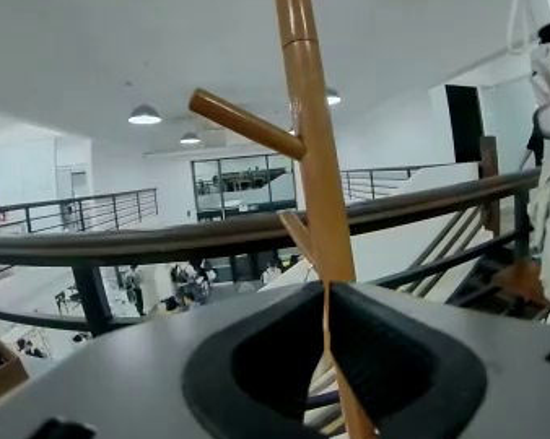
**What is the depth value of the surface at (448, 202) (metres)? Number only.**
0.62

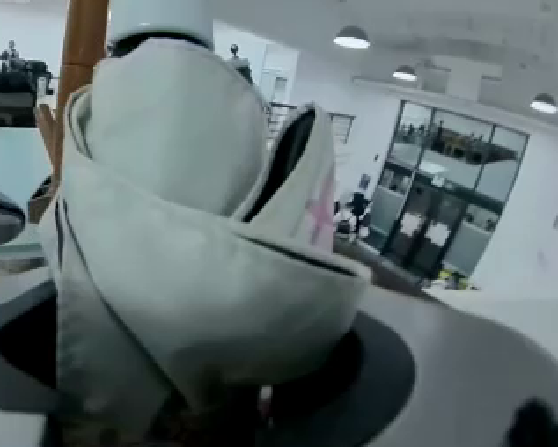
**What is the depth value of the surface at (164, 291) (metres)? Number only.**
0.07

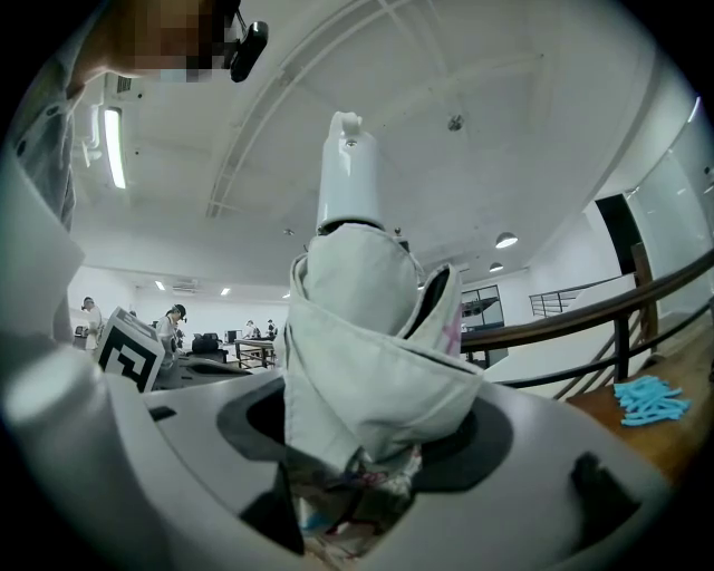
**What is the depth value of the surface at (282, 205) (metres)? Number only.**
2.97

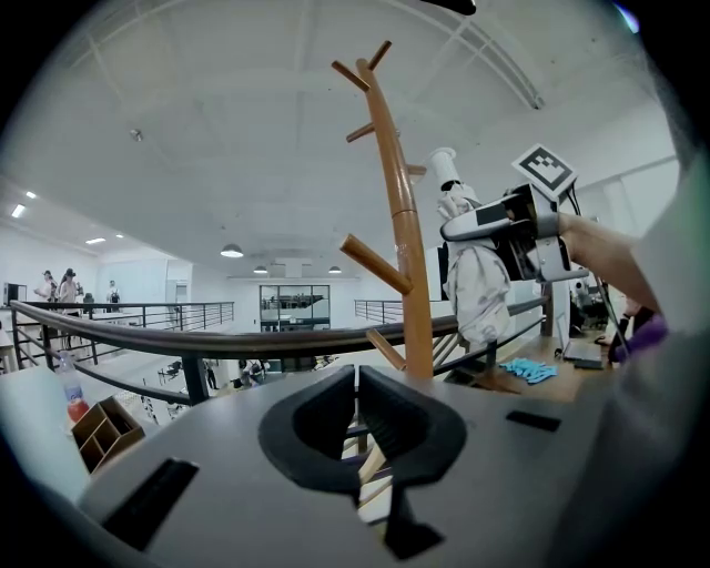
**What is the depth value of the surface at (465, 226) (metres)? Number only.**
0.17

